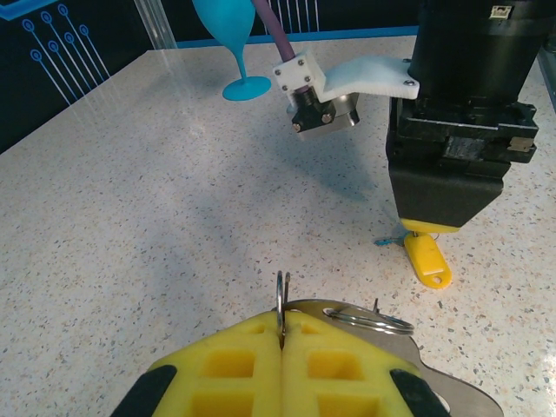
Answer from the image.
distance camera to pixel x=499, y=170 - 17.1 cm
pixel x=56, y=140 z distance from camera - 50.4 cm
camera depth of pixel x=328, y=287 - 24.6 cm
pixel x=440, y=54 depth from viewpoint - 15.7 cm
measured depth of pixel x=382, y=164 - 33.2 cm
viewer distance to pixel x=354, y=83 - 18.0 cm
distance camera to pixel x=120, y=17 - 68.2 cm
